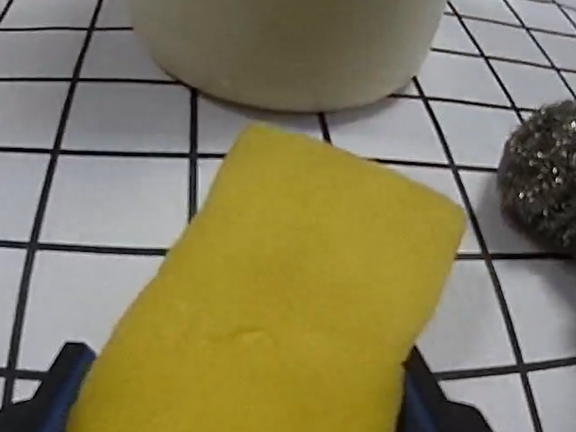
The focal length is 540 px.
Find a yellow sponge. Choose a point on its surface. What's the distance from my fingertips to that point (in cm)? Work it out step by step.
Where the fingertips would meet: pixel (232, 354), depth ≈ 13.1 cm
Yellow sponge: pixel (233, 415), depth ≈ 9.3 cm
Forward = object depth − fingertip depth = 9.3 − 13.1 = -3.8 cm
Right of the fingertips ≈ 0.0 cm
Down from the fingertips ≈ 0.2 cm
Distance = √(forward² + right² + down²) = √((-3.8)² + 0.0² + 0.2²) = 3.8 cm
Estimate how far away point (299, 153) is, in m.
0.130
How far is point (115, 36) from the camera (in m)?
0.219
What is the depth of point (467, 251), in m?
0.159
